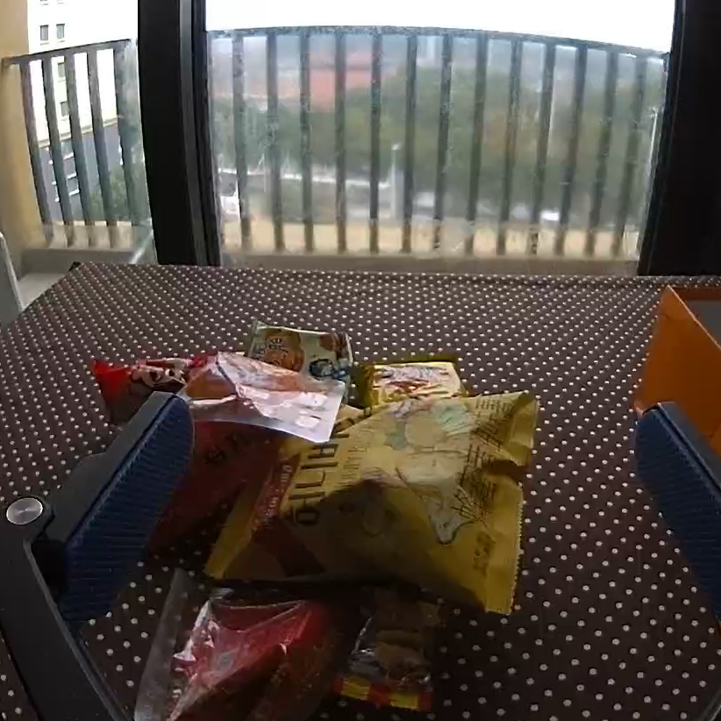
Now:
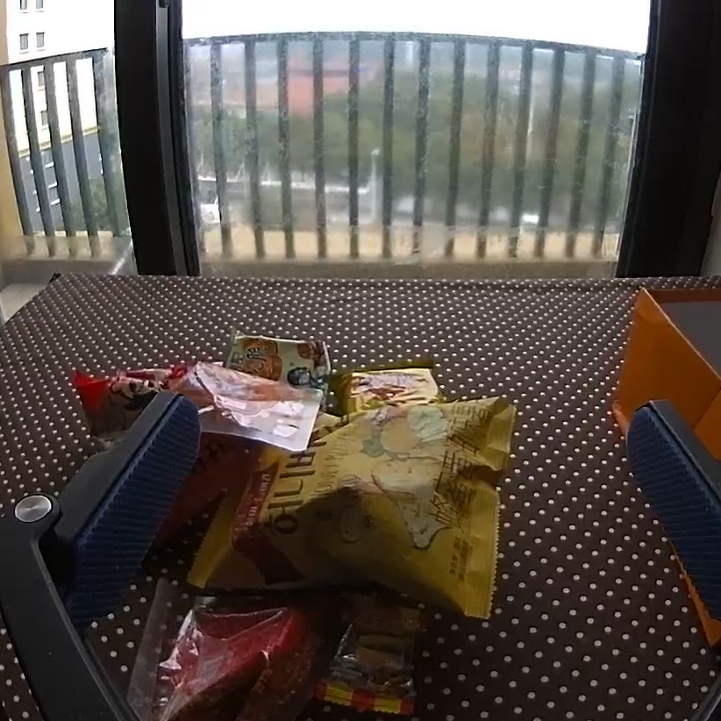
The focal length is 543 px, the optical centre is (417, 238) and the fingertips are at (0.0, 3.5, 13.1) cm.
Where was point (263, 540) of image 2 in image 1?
[283, 532]
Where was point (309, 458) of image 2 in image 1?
[331, 449]
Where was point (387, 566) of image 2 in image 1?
[409, 560]
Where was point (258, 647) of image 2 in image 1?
[275, 640]
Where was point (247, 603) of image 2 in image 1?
[265, 595]
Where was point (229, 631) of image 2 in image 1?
[246, 623]
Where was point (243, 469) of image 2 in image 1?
[264, 460]
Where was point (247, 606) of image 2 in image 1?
[265, 598]
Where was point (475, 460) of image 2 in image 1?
[499, 454]
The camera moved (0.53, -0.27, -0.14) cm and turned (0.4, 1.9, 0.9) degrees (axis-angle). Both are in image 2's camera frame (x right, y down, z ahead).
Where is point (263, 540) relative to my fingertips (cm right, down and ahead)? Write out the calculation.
In image 1: (283, 532)
Lens distortion: too large to triangulate
Estimated depth ≈ 23.3 cm
Right of the camera ≈ -7.7 cm
Down from the camera ≈ 15.1 cm
Offset = (right, down, depth) - fingertips = (-7.7, 15.1, 23.3) - (0.0, 3.5, 13.1) = (-7.7, 11.6, 10.2) cm
Is that point where the fingertips would close? no
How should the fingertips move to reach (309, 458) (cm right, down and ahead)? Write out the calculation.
In image 1: (331, 449)
Lens distortion: too large to triangulate
Estimated depth ≈ 26.6 cm
Right of the camera ≈ -5.7 cm
Down from the camera ≈ 11.6 cm
Offset = (right, down, depth) - fingertips = (-5.7, 11.6, 26.6) - (0.0, 3.5, 13.1) = (-5.7, 8.1, 13.5) cm
Is that point where the fingertips would close? no
